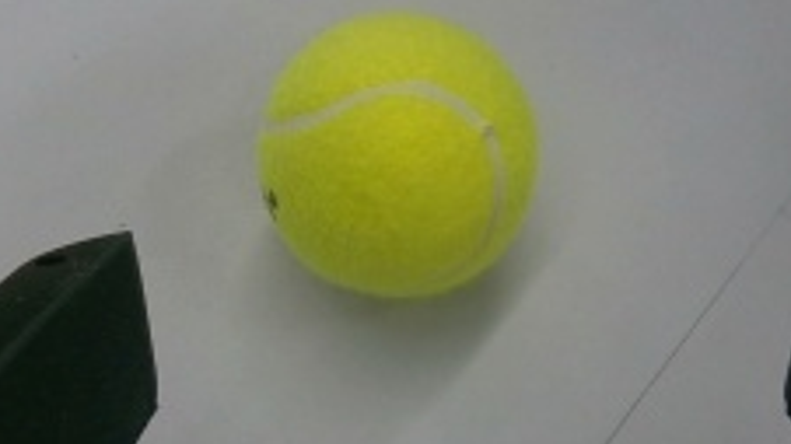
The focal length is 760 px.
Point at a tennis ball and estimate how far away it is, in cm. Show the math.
Location: (400, 131)
Endpoints: (397, 15), (397, 295)
Apparent span = 295 − 15 = 280 px
Actual span ≈ 6.0 cm
Depth = focal length × actual span ÷ apparent span = 760 × 6.0 ÷ 280 = 16.3 cm
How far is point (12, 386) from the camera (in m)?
0.07
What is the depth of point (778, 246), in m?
0.23
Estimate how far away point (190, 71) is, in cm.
22.3
